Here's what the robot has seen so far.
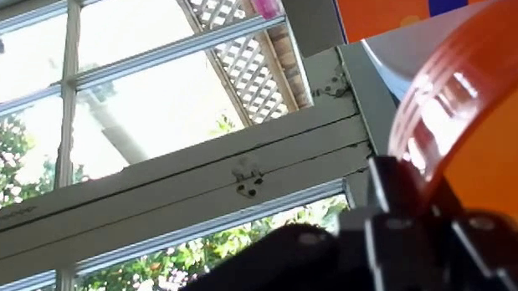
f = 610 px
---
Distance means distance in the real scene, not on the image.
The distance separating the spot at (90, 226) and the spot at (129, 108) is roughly 0.289 meters.
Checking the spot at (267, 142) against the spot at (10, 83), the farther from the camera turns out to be the spot at (10, 83).
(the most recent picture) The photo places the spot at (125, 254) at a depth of 0.966 meters.
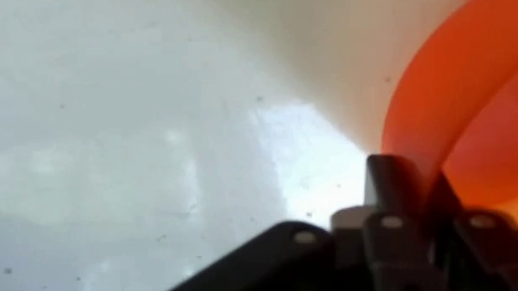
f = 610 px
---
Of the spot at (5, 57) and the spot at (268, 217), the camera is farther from the spot at (268, 217).
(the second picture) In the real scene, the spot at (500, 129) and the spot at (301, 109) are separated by 0.066 meters, point to point.
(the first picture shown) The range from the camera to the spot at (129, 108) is 1.201 meters.
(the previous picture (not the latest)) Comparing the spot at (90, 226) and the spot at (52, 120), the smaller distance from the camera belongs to the spot at (90, 226).
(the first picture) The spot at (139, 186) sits 0.999 meters from the camera.
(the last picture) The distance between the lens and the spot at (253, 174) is 0.202 meters.
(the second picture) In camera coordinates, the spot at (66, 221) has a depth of 0.198 meters.
